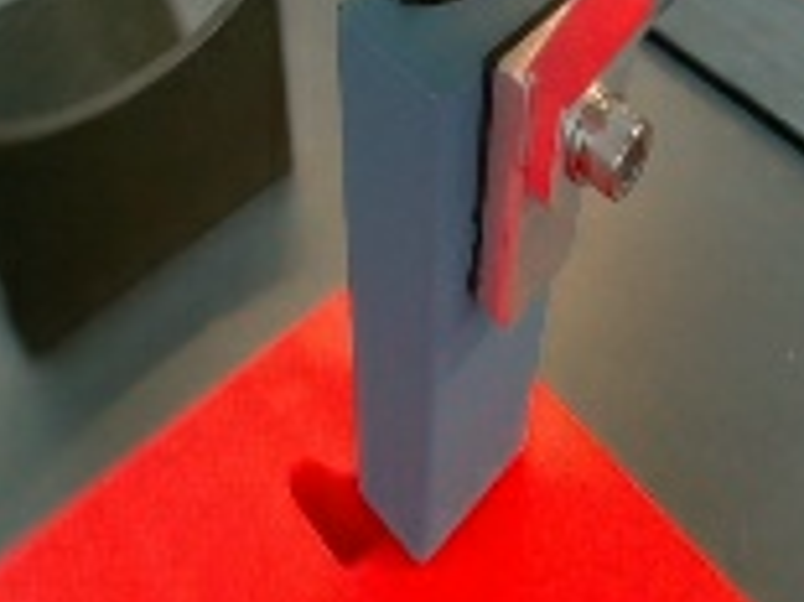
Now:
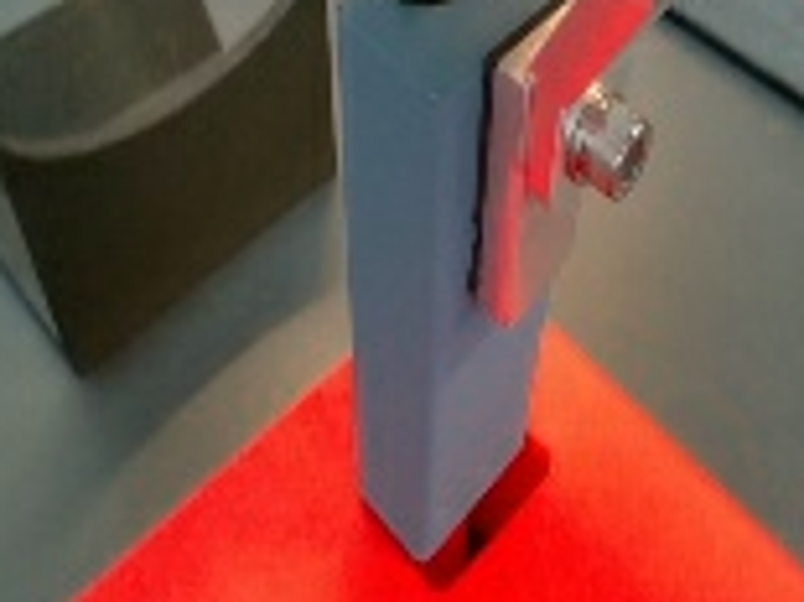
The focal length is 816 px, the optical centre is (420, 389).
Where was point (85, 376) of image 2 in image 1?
[36, 357]
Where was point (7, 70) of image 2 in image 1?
out of view
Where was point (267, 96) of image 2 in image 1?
[218, 89]
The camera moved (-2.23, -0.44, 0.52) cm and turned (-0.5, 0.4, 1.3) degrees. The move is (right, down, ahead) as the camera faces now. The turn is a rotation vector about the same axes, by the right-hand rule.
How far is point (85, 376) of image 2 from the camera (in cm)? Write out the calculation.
Same point in image 1: (36, 357)
Lens distortion: small
Without the rotation = (36, 357) rotated by (0.5, -0.4, -1.3) degrees = (28, 359)
Shift in x = 28 - 85 = -57 px
Pixels from centre = 28 - 420 = -392 px
Depth = (focal length * move right - pixels from centre * move ahead) / shift = (816 * (-2.23) - (-392) * 0.52) / (-57) = (-1819.68 - (-203.84)) / (-57) = -1615.84 / (-57) = 28.3 cm
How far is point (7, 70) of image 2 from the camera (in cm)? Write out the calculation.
Same point in image 1: out of view, so can't triangulate
Depth by eye ~ 30.6 cm
